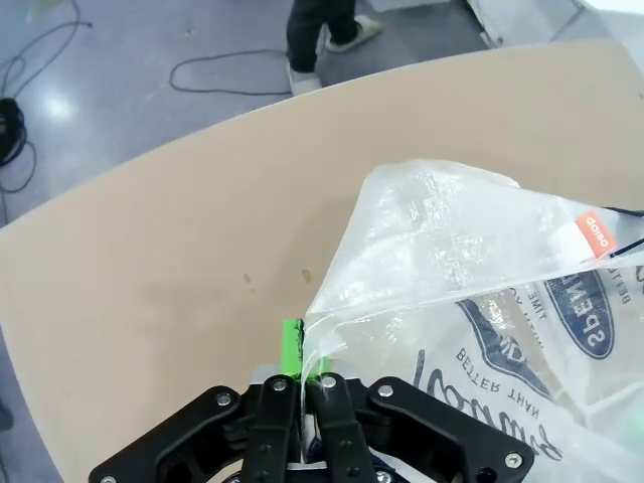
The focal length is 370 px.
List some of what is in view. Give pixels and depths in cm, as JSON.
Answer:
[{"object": "grey floor", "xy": [121, 60], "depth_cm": 133.7}]

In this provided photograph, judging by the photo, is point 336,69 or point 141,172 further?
point 336,69

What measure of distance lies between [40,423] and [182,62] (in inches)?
58.14

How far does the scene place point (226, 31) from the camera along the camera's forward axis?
1404mm

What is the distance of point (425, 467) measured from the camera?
0.089m

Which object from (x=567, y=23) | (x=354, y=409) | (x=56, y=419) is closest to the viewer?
(x=354, y=409)

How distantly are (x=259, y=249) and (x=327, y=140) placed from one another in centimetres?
14.1

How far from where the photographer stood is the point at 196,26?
4.584 feet

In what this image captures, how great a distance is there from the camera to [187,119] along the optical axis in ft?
4.301

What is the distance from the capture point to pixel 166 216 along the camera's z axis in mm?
359

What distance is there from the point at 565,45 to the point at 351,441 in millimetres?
711

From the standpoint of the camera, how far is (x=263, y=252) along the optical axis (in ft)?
1.195

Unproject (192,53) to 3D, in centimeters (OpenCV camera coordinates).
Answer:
(-56.1, -83.9, 136.8)

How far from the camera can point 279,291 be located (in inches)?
14.16

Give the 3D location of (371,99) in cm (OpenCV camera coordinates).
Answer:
(5.9, -17.4, 40.5)

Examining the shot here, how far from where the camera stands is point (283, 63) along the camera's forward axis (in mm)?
1393

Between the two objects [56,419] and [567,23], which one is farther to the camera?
[567,23]

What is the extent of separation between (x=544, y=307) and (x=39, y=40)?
7.729 feet
